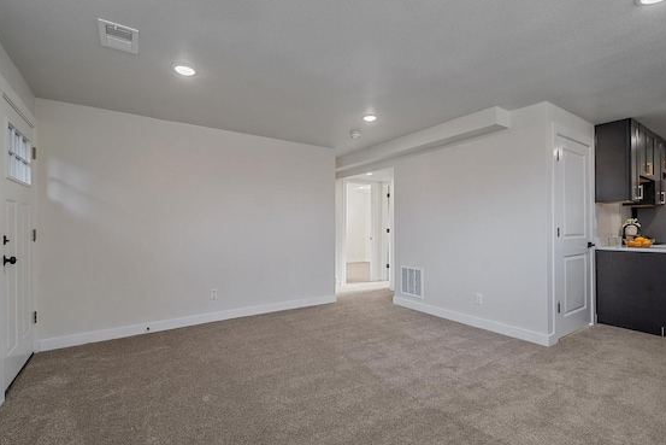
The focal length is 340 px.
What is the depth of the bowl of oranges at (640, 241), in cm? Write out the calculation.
Edge pixels: (624, 241), (653, 241)
Physical size ~ 35.6 cm
Apparent size = 653 - 624 = 29 px
Depth = focal length * physical size / apparent size = 340 * 35.6 / 29 = 417.4 cm
